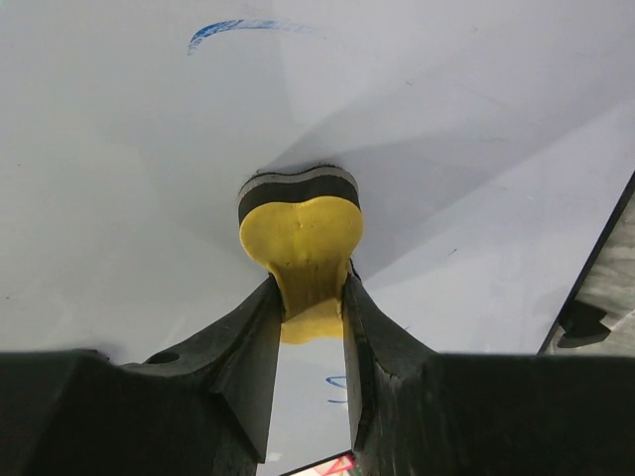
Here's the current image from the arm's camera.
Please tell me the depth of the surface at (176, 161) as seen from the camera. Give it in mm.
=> 140 millimetres.
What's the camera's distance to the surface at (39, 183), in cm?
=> 14.1 centimetres.
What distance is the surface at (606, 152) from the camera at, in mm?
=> 152 millimetres.
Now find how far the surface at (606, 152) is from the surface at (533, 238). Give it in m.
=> 0.048 metres.
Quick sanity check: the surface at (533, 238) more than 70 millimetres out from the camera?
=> Yes.
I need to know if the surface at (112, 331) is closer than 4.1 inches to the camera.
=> No.
